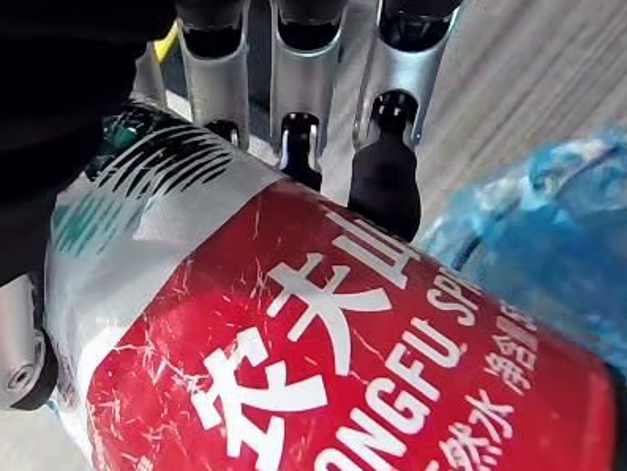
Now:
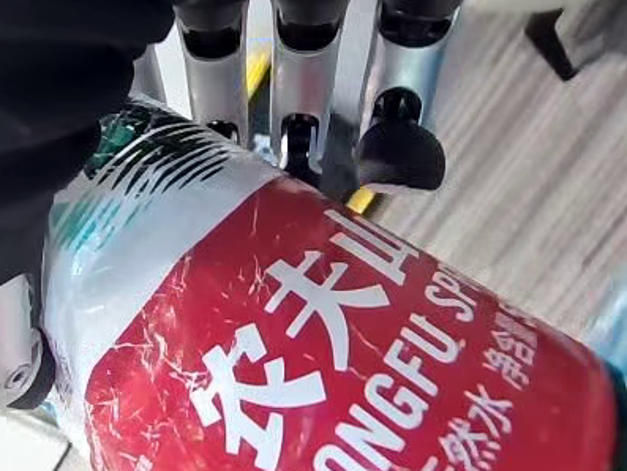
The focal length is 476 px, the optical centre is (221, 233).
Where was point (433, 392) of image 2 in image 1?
moved
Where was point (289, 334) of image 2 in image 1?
moved
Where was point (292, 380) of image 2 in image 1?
moved
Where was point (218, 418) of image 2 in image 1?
moved
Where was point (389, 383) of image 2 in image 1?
moved
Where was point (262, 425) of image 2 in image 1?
moved
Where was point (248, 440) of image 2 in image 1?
moved
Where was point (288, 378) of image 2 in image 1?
moved
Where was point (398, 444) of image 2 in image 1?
moved
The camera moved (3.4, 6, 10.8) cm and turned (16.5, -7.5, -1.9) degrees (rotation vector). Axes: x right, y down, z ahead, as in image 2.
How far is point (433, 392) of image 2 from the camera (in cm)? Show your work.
Match in image 1: it moved, so can't triangulate
Estimated depth: about 6.4 cm
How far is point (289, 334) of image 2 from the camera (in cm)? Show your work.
Match in image 1: it moved, so can't triangulate
Estimated depth: about 7.0 cm
